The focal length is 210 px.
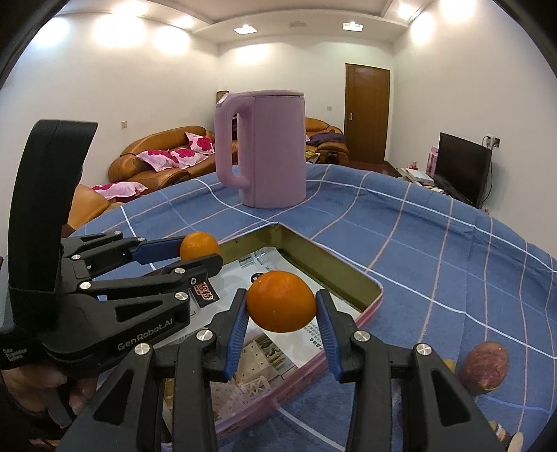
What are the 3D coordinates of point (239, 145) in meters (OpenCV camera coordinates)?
(-0.072, -0.164, 0.345)

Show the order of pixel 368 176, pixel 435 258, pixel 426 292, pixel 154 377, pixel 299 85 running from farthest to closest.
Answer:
1. pixel 299 85
2. pixel 368 176
3. pixel 435 258
4. pixel 426 292
5. pixel 154 377

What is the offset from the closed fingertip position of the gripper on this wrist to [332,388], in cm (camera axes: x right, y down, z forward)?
(3.8, 7.8, 0.2)

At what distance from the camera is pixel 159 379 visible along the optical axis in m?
0.059

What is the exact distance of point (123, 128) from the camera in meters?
1.849

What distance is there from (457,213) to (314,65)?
431.4cm

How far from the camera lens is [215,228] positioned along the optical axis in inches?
12.82

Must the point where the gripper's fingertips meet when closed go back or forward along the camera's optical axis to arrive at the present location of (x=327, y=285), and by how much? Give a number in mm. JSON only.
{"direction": "forward", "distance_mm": 92}

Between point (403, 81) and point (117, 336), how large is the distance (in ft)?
13.615

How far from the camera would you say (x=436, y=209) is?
0.292 m

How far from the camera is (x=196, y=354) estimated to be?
0.064 m

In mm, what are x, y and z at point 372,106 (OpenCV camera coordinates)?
(1771, -2563, 3278)

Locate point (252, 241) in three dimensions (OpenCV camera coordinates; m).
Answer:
(-0.032, 0.002, 0.245)

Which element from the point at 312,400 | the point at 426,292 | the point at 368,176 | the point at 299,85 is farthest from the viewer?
the point at 299,85

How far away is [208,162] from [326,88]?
2781 mm

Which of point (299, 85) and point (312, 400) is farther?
point (299, 85)

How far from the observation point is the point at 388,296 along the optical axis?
0.207m

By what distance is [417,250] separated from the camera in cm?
27.3

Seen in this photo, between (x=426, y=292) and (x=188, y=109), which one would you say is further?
(x=188, y=109)

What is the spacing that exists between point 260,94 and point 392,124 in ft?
13.784

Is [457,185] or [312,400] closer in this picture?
[312,400]

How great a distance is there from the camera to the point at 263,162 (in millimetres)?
348

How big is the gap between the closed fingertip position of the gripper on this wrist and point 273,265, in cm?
12.2

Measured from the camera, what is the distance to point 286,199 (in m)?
0.391

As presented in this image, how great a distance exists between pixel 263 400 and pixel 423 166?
2.979m

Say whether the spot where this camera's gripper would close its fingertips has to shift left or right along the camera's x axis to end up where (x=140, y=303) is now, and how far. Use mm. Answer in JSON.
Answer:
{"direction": "left", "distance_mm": 69}

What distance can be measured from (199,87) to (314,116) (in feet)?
7.482
